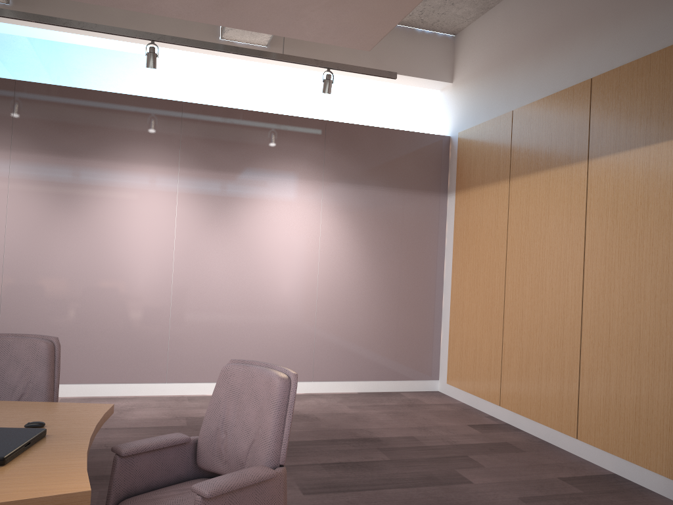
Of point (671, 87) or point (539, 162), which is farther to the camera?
point (539, 162)

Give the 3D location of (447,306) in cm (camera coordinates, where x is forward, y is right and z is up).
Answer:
(683, 130, -63)

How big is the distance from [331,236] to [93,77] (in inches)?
119

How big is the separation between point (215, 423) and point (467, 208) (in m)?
4.56

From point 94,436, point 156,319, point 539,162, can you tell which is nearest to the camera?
point 94,436

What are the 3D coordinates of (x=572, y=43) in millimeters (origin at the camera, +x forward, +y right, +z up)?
(4980, 2019, 1789)

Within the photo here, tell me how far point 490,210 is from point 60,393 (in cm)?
467

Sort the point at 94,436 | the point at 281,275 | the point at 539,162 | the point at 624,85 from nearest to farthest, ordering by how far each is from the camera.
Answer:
the point at 94,436
the point at 624,85
the point at 539,162
the point at 281,275

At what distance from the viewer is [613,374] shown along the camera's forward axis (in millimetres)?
4326

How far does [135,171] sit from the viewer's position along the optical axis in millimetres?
5911

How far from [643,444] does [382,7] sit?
3.45 metres

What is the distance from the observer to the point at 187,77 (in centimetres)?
639

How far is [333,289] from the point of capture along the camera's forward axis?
6.53 metres

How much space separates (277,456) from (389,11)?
2.89m

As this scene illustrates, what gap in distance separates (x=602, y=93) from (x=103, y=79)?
4.83m

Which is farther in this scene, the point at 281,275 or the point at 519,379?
the point at 281,275

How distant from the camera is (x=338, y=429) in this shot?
16.6ft

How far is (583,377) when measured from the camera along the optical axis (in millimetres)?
4618

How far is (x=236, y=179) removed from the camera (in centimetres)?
621

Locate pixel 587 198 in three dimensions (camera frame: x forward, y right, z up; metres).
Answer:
(4.70, 2.02, 0.44)

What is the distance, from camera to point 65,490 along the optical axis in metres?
1.60

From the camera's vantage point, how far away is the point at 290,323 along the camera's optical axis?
6378mm
